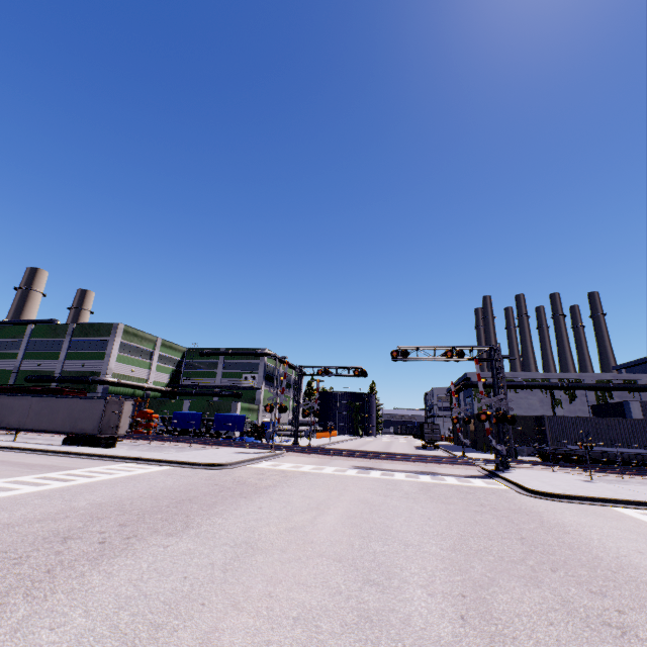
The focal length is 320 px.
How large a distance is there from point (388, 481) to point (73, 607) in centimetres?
1439

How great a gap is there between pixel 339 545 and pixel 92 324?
5344cm

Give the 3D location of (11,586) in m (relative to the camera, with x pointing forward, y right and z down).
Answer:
(4.94, -4.76, 4.02)

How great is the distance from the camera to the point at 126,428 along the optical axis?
1041 inches

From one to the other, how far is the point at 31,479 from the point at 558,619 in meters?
16.8

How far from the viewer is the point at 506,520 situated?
10.3m

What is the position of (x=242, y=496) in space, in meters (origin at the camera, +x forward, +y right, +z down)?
(11.55, -2.91, 6.19)

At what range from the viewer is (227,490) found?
12430mm

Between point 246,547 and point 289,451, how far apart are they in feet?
71.5

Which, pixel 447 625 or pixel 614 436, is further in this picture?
pixel 614 436

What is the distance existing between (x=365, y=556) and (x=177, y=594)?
370 cm

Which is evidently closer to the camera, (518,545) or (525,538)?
(518,545)

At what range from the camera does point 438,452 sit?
41.1 meters

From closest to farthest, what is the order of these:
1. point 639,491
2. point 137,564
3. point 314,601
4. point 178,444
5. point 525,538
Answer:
point 314,601
point 137,564
point 525,538
point 639,491
point 178,444

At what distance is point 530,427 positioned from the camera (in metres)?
43.5

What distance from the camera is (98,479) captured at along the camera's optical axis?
13.2 m

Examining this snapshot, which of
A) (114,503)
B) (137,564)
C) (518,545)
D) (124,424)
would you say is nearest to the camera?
(137,564)

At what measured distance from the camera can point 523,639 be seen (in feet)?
14.1

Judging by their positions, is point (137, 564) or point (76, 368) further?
point (76, 368)

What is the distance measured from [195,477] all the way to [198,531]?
25.8ft

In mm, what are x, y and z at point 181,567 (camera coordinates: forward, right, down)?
(5863, -2574, 4425)

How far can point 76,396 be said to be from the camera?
2561 cm

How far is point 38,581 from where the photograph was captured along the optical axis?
5.12m
